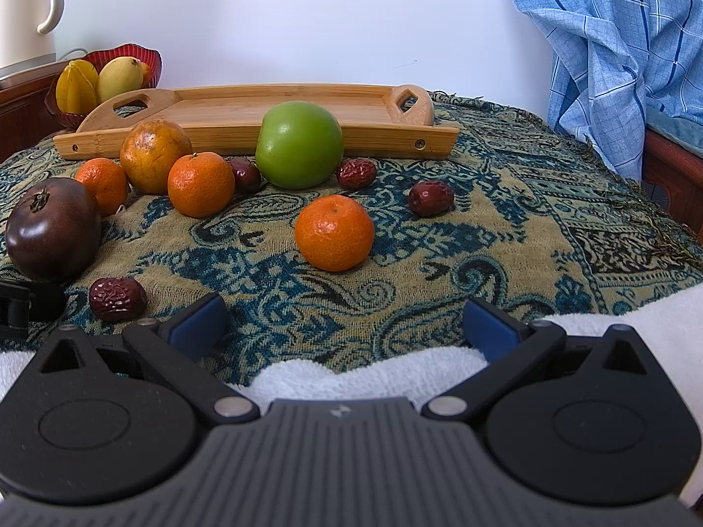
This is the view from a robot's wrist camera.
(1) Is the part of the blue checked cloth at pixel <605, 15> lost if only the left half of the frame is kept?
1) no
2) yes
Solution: 2
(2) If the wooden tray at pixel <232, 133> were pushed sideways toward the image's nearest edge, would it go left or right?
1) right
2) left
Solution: 2
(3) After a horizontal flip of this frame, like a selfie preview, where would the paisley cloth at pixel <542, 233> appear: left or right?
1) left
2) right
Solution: 1
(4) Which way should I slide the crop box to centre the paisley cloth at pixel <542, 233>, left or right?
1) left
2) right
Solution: 2
